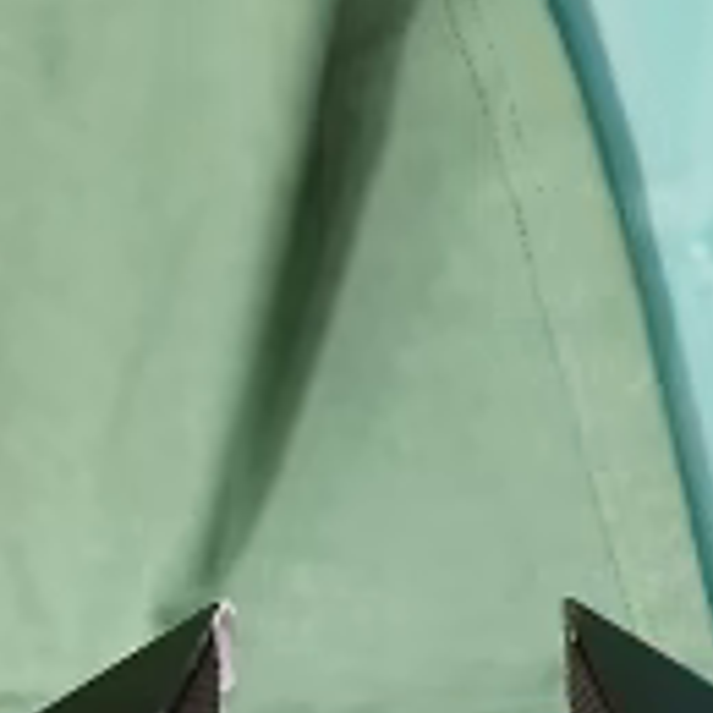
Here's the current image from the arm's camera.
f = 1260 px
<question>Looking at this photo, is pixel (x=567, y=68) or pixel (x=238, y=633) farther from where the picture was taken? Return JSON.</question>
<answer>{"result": "pixel (x=238, y=633)"}</answer>
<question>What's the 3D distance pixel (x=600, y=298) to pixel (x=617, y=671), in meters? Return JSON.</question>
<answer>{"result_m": 0.168}</answer>
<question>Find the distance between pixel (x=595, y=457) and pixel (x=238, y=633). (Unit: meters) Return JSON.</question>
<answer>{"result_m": 0.119}</answer>
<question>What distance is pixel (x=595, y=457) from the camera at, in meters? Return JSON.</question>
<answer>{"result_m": 0.306}</answer>
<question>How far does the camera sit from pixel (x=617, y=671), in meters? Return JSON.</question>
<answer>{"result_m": 0.138}</answer>
